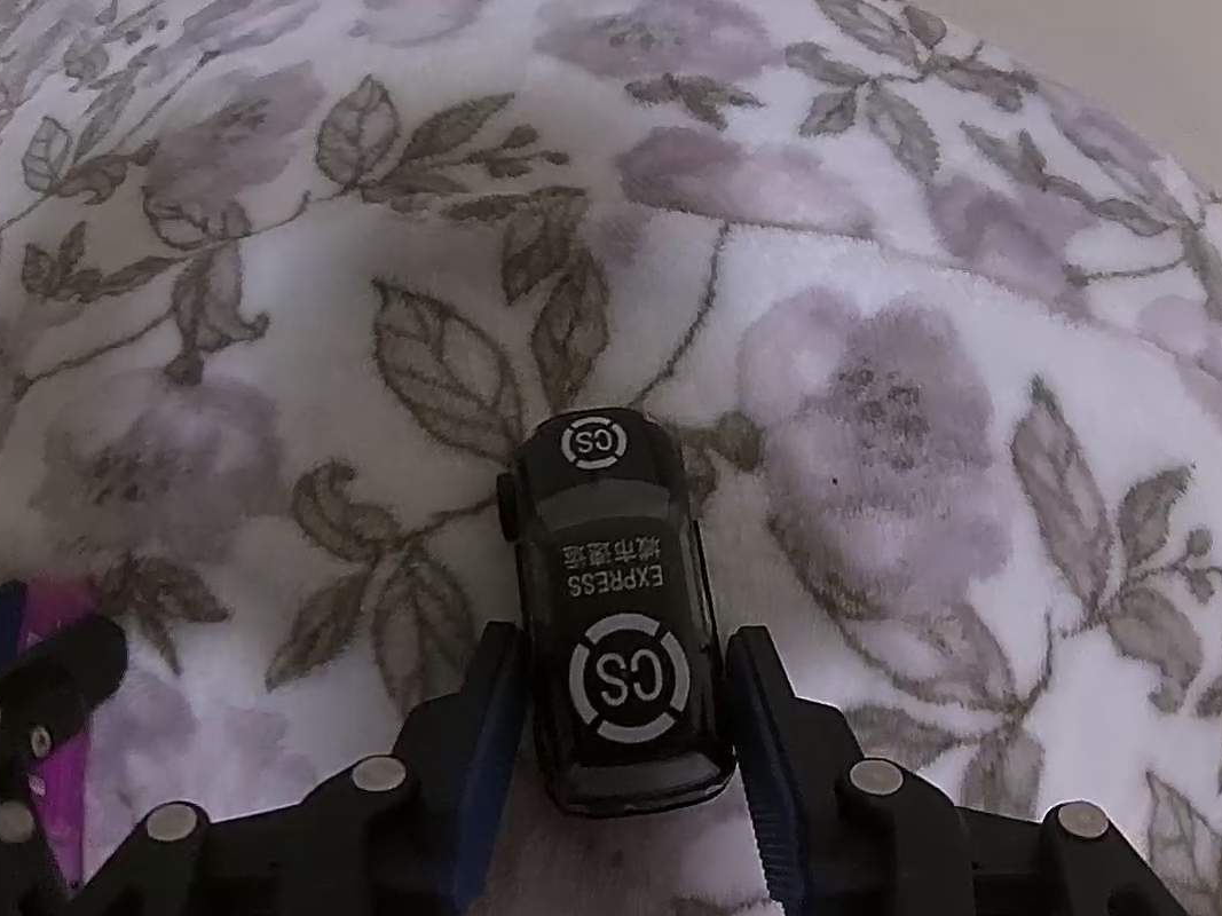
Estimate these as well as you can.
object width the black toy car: 1.1 inches
